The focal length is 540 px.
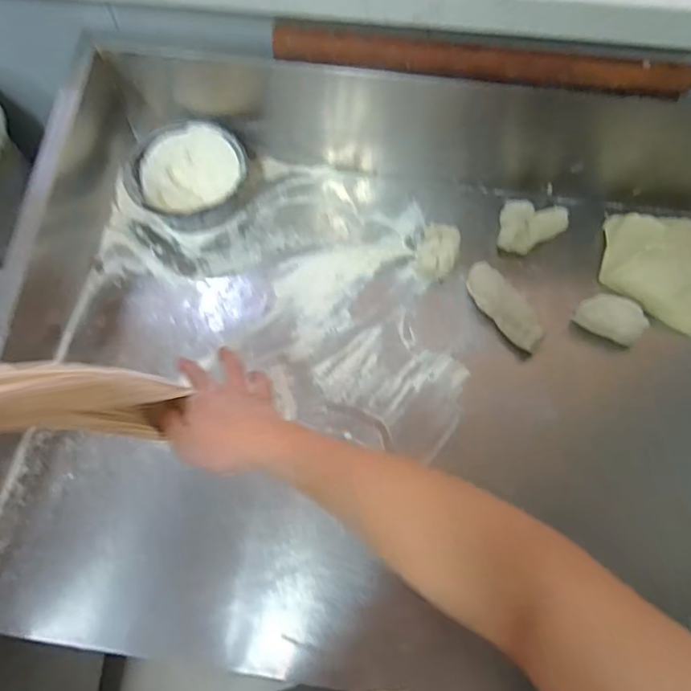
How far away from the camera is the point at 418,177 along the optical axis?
2.814 ft

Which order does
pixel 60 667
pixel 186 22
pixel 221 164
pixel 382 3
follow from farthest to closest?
pixel 60 667 → pixel 221 164 → pixel 186 22 → pixel 382 3

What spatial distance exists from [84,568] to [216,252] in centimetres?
43.6

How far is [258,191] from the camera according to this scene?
83.0cm

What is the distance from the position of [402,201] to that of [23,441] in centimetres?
61.7

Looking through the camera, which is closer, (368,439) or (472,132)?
(368,439)

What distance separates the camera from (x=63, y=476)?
0.640 m

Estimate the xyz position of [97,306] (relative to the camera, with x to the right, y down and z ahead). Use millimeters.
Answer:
(-338, -53, 740)

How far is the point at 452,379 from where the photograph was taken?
694 mm

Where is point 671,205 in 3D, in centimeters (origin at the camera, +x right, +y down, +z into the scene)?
(50.4, -21.7, 83.9)

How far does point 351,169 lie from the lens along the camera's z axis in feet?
2.818

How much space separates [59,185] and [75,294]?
147 mm

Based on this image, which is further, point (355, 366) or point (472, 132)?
point (472, 132)

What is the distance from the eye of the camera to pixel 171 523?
25.37 inches

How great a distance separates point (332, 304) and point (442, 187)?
28.3cm

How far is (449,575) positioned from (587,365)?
0.453 metres

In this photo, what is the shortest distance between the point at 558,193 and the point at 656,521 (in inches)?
18.95

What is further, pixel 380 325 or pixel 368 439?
pixel 380 325

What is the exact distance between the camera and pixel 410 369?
70.3 cm

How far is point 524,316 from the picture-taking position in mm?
713

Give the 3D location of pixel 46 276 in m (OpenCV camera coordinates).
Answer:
(-0.364, -0.084, 0.659)

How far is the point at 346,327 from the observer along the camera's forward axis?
0.727 meters

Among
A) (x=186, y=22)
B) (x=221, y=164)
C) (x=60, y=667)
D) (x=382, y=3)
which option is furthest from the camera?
(x=60, y=667)
